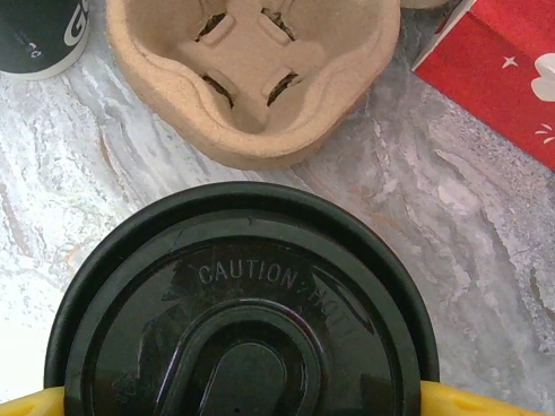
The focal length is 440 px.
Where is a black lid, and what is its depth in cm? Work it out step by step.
Position in the image: (242, 349)
Edges: (49, 348), (434, 348)
Size in the image = 434 - 49 = 385 px
Physical size: about 8.2 cm
Depth = focal length * physical size / size in the image = 440 * 8.2 / 385 = 9.4 cm
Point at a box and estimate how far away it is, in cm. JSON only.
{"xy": [513, 55], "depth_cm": 19.3}
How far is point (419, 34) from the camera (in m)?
0.245
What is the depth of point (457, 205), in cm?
23.5
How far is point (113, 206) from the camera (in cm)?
22.6
